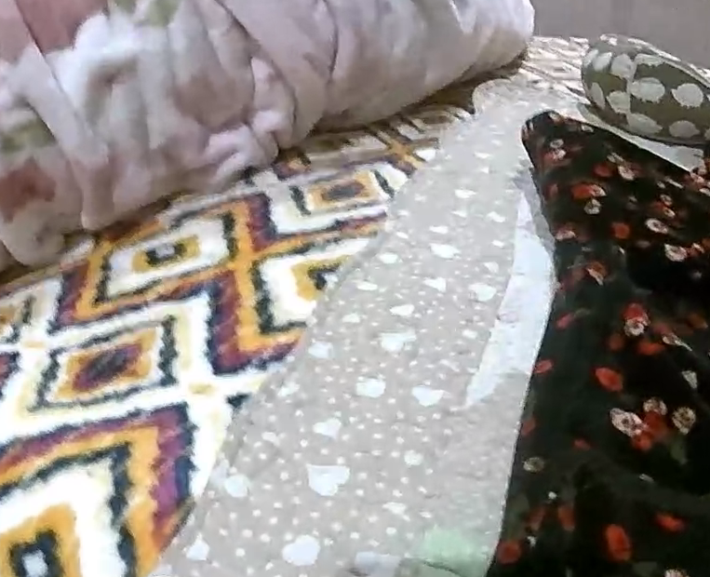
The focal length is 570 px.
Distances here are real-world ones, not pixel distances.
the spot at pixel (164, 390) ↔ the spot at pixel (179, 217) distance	8 inches
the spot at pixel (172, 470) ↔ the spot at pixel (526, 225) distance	12 inches
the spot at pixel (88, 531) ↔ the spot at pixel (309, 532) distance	4 inches
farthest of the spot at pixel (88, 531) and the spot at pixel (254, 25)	the spot at pixel (254, 25)
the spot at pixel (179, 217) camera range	17 inches
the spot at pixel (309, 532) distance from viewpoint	7 inches
